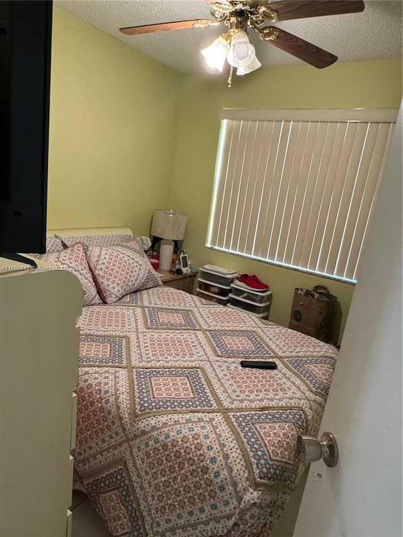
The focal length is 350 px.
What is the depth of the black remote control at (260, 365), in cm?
181.4
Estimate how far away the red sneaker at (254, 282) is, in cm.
317.2
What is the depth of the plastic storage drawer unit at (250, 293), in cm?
317.4
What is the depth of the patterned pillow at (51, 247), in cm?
251.2
